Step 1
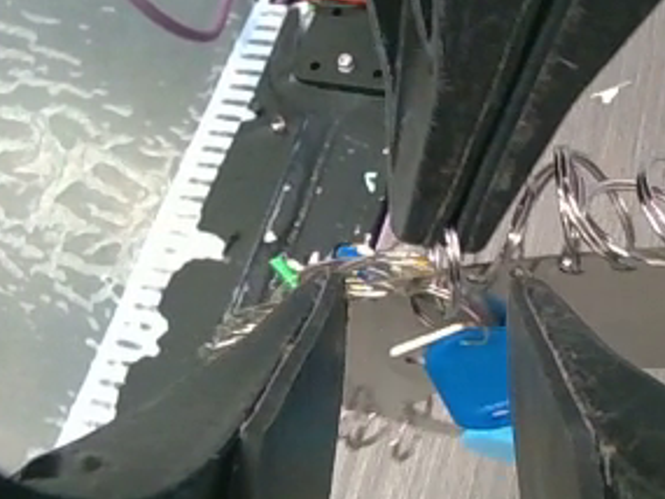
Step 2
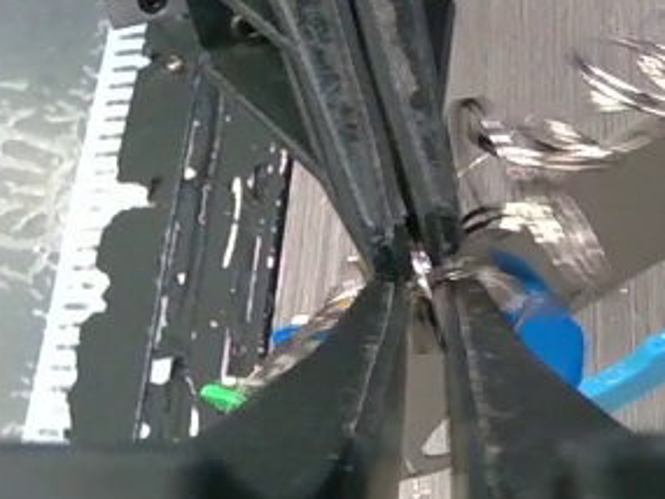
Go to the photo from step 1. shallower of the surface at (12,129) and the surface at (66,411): the surface at (66,411)
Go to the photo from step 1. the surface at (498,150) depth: 143mm
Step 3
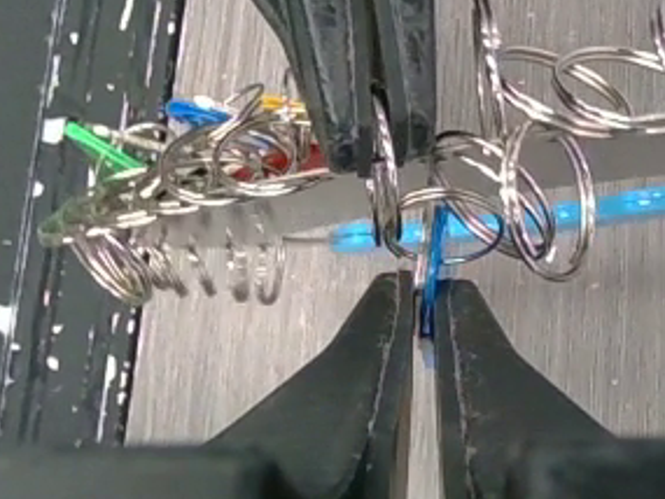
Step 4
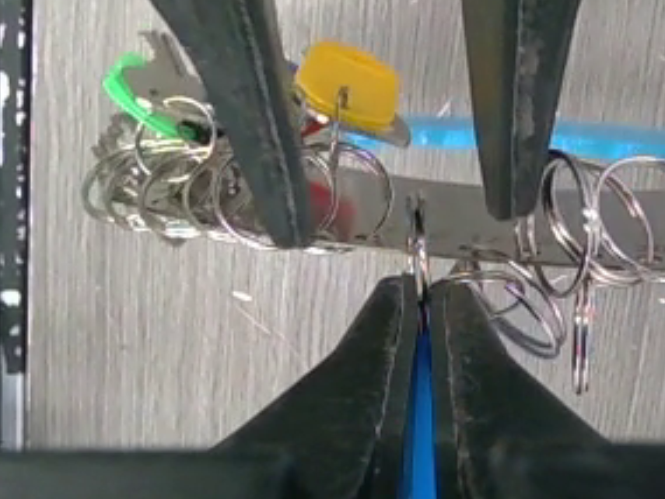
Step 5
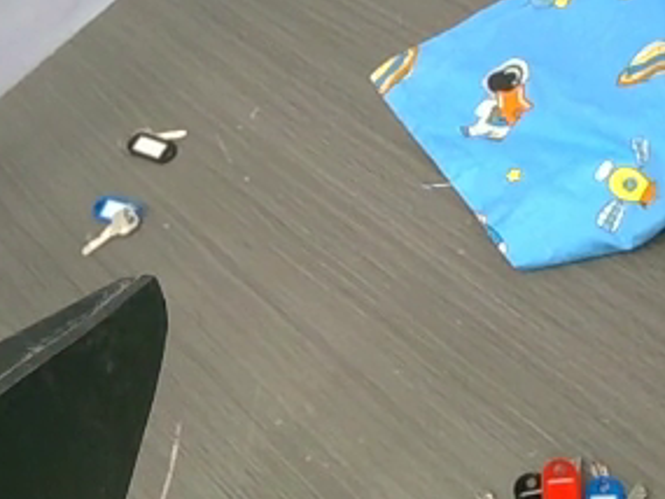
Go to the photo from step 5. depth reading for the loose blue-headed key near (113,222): 766mm
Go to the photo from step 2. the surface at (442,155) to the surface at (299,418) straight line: 58mm
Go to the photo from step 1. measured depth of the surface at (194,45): 584mm
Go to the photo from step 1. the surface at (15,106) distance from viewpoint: 605mm
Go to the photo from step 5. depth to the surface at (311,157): 732mm
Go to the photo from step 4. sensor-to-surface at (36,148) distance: 413mm
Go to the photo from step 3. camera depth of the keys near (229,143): 157mm
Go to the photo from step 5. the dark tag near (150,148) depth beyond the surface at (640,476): 266mm
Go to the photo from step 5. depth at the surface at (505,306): 609mm
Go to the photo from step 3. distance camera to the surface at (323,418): 89mm
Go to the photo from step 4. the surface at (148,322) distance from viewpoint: 437mm
